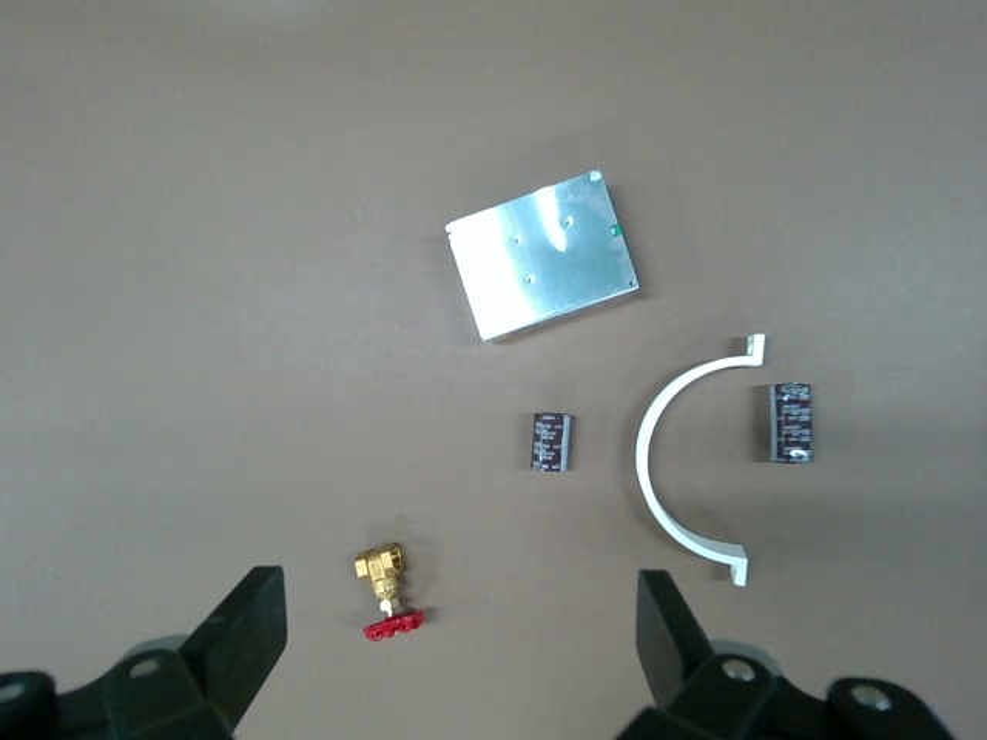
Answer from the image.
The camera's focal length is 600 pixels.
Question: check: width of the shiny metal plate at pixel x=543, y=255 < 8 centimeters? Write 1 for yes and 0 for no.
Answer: 0

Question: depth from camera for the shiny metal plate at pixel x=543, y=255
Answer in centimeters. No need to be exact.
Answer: 47 centimeters from the camera.

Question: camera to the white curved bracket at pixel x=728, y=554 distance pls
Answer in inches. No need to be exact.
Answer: It's 19 inches away.

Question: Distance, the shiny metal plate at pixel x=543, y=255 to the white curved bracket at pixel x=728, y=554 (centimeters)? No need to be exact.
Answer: It comes to 28 centimeters.

